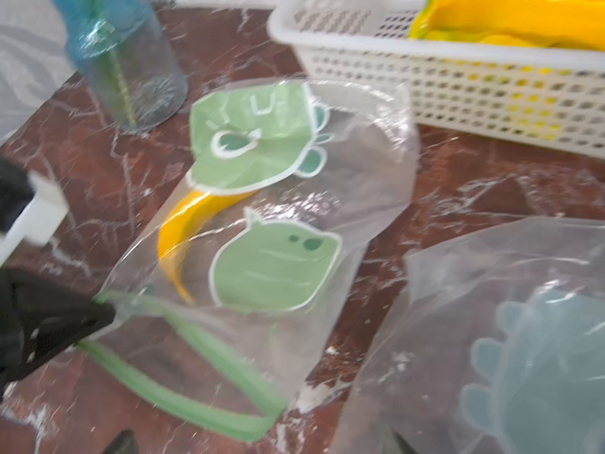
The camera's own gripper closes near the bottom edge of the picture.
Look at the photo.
Q: Which one's nearer to the gripper jaws — the bag near 278,180 or the white basket near 597,104?
A. the white basket
B. the bag
A: B
Q: How far is the yellow curved banana near 201,205 beyond where the jaws currently end, along the gripper axis?
A. 11.2cm
B. 23.8cm
C. 5.3cm
D. 50.4cm
A: B
Q: Lateral shift needed to align the end effector with the yellow curved banana near 201,205?
A. left by 5.3cm
B. right by 5.3cm
A: A
